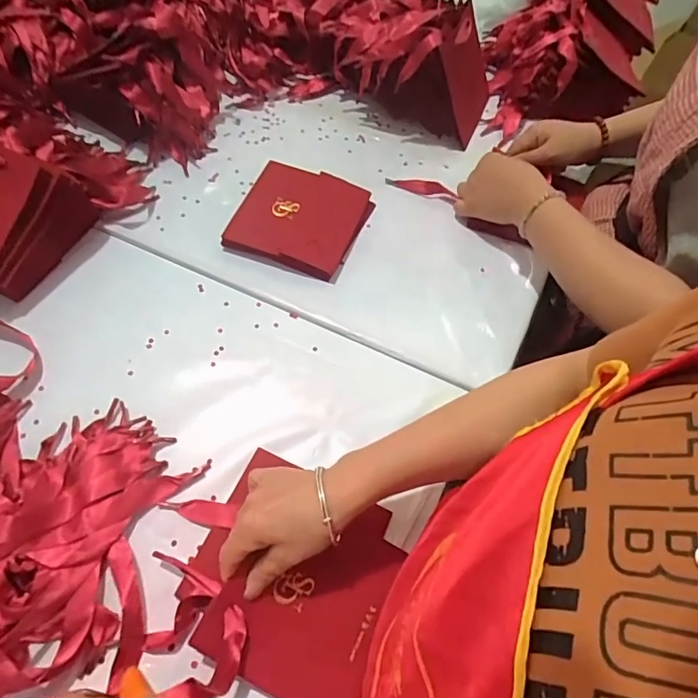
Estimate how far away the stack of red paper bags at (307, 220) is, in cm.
59.2
